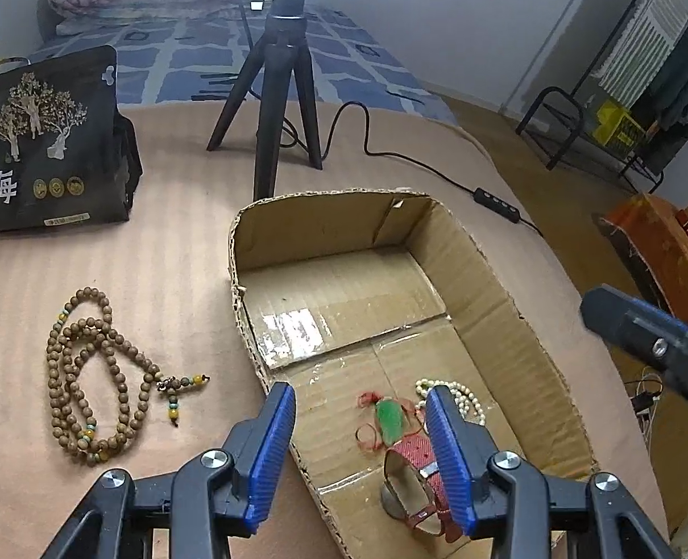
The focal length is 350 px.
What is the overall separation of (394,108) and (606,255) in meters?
1.229

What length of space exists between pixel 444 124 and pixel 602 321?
51.9 centimetres

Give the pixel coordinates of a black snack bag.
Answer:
(24, 144)

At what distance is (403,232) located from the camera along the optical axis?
29.4 cm

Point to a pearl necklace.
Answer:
(463, 393)

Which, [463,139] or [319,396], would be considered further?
[463,139]

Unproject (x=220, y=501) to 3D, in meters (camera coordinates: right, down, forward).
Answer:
(-0.029, 0.050, 0.064)

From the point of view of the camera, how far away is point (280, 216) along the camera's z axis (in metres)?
0.223

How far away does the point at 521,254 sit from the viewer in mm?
375

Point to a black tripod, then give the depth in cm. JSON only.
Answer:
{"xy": [277, 94], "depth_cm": 23.5}

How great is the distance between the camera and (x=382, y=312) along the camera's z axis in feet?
0.846

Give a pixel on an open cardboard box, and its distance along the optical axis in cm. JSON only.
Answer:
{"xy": [517, 315], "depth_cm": 22.4}

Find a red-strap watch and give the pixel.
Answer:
[414,484]

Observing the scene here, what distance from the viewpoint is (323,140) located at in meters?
0.396

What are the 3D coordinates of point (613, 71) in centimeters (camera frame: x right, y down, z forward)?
(131.3, -107.8, 111.4)

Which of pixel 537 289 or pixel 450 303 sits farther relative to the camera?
pixel 537 289

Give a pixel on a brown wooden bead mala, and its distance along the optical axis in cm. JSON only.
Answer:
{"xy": [98, 376], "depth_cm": 17.6}

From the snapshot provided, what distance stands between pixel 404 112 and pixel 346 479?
0.526 m

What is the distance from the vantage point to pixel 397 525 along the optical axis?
0.550 feet

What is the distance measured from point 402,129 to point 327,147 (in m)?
0.151

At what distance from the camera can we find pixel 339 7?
1139 mm

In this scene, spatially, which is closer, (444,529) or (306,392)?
(444,529)

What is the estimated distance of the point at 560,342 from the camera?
309 mm
